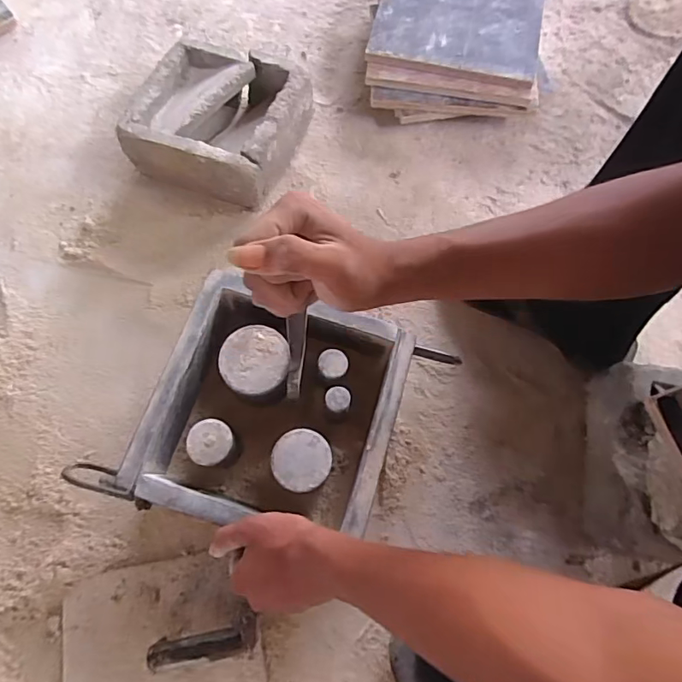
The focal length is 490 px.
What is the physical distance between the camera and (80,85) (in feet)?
2.432

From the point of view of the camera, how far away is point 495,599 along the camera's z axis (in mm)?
268

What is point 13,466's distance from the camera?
58.5 cm

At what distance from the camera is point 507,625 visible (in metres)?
0.253

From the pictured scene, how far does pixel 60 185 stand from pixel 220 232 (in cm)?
24.7

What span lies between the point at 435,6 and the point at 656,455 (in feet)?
2.282

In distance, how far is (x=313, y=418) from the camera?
56.6 centimetres

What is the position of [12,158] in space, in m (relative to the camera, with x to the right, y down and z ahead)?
(-0.484, -0.270, 0.696)

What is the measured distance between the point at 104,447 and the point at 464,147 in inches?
26.08

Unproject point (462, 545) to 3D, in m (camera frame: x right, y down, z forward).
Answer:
(0.140, 0.233, 0.581)

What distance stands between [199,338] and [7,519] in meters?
0.316

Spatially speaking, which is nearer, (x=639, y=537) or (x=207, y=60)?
(x=639, y=537)

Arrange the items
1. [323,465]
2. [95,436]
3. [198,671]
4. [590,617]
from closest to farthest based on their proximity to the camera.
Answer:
[590,617], [323,465], [198,671], [95,436]

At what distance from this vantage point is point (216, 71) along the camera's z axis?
682 mm

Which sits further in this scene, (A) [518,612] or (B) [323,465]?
(B) [323,465]

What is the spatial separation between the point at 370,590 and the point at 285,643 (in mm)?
255

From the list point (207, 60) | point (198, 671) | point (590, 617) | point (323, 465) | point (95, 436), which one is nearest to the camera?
point (590, 617)

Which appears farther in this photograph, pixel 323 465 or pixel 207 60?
pixel 207 60

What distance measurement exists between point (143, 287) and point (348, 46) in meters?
0.535

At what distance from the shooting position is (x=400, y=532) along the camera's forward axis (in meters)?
0.580

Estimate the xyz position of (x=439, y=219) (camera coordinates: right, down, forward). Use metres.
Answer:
(0.147, -0.184, 0.719)

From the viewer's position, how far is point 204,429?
0.484 meters

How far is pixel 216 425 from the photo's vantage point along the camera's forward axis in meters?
0.488
